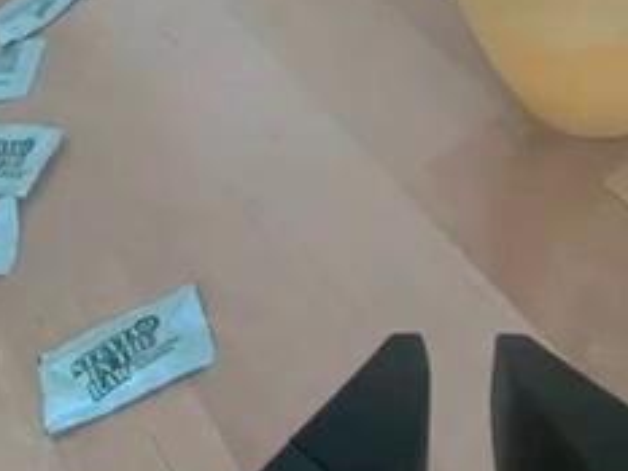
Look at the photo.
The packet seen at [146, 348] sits 0.289 m from the camera.
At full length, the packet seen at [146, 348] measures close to 0.060 m.
